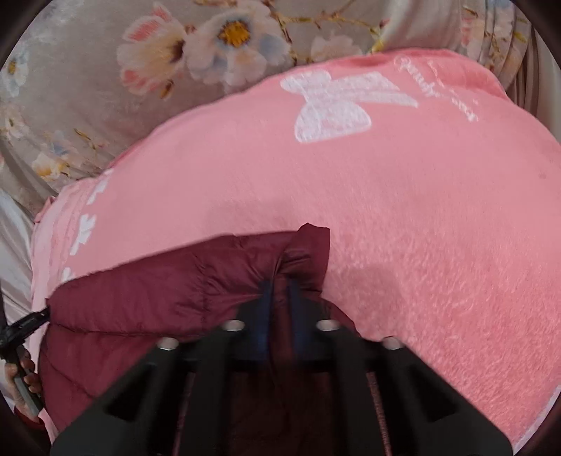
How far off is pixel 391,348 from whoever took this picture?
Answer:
Pixel 391,348 sits about 64 mm away.
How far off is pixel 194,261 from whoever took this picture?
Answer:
Pixel 194,261 sits about 167 mm away.
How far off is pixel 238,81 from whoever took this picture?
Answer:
Pixel 238,81 sits about 412 mm away.
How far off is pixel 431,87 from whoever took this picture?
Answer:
Pixel 431,87 sits about 291 mm away.
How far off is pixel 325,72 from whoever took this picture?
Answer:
Pixel 325,72 sits about 374 mm away.
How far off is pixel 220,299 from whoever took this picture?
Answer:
Pixel 220,299 sits about 152 mm away.
